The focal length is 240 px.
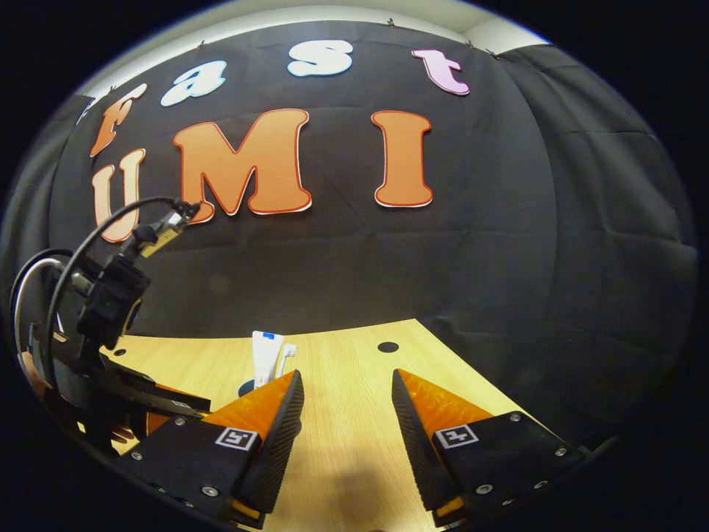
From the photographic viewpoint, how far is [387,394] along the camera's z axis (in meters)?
0.347

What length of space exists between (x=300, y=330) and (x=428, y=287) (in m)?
0.378

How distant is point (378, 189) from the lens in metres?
0.521

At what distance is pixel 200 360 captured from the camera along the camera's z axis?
0.440 metres

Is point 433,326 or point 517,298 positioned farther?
point 433,326

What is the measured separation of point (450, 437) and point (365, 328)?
576 millimetres

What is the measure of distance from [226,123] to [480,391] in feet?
2.731

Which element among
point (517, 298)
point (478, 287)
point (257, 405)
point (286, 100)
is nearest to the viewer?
point (257, 405)

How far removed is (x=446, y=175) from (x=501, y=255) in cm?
27.2

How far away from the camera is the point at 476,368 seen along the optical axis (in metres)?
0.626

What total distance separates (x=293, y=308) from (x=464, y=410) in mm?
545

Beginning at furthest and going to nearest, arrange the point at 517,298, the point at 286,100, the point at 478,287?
the point at 478,287
the point at 517,298
the point at 286,100

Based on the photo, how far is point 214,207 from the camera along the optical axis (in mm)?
473

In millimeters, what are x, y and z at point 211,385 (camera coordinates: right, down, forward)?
(-283, 269, 350)

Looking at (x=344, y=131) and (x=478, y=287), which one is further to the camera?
(x=478, y=287)

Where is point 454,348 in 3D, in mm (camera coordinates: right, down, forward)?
(329, 300, 678)

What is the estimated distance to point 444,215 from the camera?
56.5cm

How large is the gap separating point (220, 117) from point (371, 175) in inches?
16.54

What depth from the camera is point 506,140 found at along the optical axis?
442mm

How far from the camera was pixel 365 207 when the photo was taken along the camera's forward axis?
53.3 cm

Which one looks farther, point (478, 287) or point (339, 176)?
point (478, 287)

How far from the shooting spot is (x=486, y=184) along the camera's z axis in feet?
1.724

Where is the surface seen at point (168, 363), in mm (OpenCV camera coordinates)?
(-455, 269, 396)
